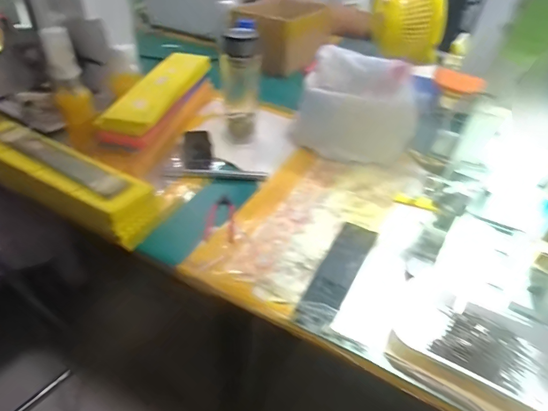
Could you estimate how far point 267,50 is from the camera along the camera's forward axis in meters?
1.033

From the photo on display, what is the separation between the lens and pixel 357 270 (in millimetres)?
498

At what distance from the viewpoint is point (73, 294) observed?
3.602ft

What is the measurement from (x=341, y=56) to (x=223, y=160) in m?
0.389

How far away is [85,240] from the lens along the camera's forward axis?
101.8 centimetres

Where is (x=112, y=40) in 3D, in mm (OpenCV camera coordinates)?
(-366, -375, 841)

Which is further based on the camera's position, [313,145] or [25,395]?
[25,395]

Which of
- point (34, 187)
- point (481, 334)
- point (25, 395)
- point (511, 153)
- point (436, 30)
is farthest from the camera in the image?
point (25, 395)

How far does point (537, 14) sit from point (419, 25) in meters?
0.696

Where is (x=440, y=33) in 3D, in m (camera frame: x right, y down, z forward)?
(0.451, -0.467, 1.005)

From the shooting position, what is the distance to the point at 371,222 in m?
0.578

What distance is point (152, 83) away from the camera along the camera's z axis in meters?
0.734

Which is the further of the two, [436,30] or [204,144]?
[436,30]

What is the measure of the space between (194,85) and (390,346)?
0.662 m

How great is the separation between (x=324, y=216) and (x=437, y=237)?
169 millimetres

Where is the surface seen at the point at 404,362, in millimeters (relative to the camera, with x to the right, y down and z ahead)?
(142, 171, 404)

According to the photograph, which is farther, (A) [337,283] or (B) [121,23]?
(B) [121,23]

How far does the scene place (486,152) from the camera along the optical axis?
20.66 inches

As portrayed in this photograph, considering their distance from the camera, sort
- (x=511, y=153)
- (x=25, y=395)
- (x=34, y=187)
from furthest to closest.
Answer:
(x=25, y=395), (x=34, y=187), (x=511, y=153)

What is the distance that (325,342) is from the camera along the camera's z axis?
421mm

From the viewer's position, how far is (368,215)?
0.590 metres

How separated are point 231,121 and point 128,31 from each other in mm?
344

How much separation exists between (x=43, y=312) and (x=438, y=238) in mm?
940
